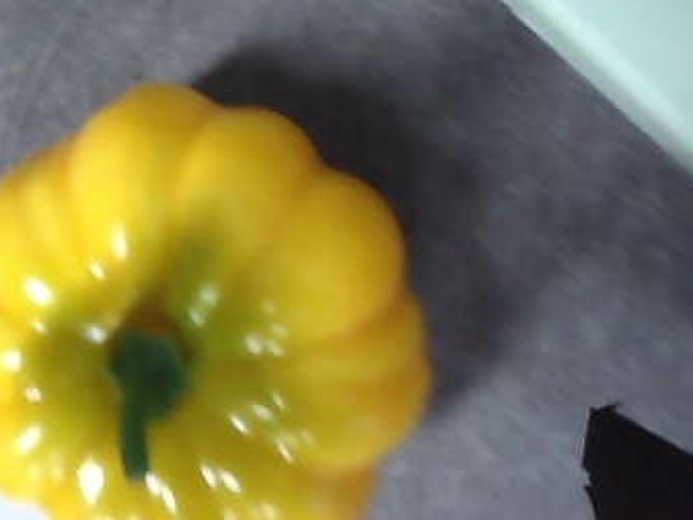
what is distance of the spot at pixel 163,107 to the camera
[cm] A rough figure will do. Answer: 15 cm
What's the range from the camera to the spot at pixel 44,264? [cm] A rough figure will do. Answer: 14 cm
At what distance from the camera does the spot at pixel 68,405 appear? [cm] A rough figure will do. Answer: 15 cm
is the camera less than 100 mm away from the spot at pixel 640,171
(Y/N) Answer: N
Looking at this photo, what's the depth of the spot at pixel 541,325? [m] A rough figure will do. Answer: 0.19 m
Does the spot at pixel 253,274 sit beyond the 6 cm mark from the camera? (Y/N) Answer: Y
